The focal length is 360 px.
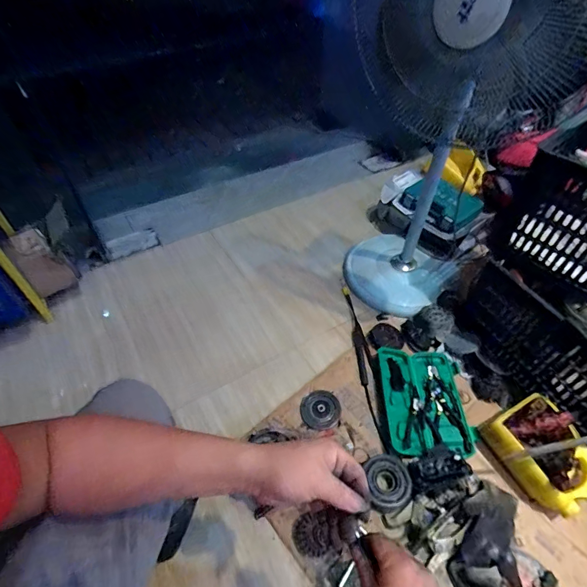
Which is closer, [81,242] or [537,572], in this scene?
[537,572]

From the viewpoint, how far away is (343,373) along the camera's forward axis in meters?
1.039

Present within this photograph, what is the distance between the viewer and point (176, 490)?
1.223 ft

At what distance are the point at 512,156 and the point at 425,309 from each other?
30.17 inches

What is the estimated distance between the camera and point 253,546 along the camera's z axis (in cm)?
76.9

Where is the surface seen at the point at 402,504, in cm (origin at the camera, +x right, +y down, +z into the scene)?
(23.8, 46.1, 79.5)

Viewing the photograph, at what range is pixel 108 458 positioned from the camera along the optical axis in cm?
36.3

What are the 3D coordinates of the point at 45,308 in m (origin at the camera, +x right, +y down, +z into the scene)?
(-0.768, 0.045, 1.126)

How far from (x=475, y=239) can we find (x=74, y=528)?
143.1 cm

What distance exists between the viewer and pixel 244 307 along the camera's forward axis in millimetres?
1228

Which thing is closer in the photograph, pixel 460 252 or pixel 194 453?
pixel 194 453

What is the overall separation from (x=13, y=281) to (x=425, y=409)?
117.1 cm

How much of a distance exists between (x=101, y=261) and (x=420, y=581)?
1.354 m

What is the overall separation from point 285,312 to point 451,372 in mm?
522

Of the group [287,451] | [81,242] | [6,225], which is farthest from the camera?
[81,242]

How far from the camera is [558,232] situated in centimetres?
86.6

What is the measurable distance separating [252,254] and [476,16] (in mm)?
939

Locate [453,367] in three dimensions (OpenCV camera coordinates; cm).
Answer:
(45.6, 21.1, 104.0)

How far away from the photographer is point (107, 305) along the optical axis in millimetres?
1224

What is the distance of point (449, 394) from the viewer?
979mm

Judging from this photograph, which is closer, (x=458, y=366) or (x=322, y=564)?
(x=322, y=564)

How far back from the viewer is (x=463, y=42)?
616 mm

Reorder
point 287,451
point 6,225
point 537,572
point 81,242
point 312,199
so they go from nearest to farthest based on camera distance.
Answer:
point 287,451, point 537,572, point 6,225, point 81,242, point 312,199
